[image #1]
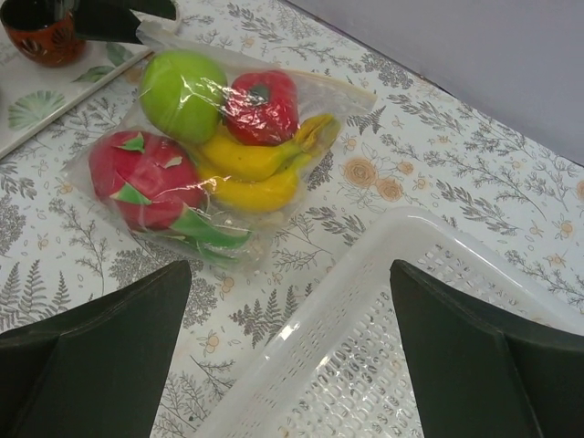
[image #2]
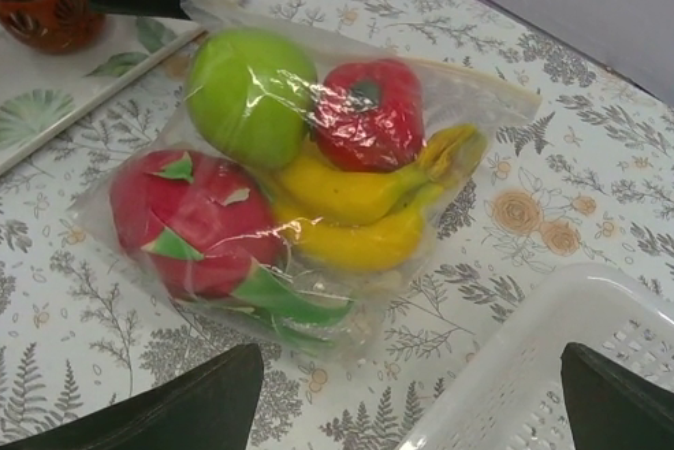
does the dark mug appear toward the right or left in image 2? left
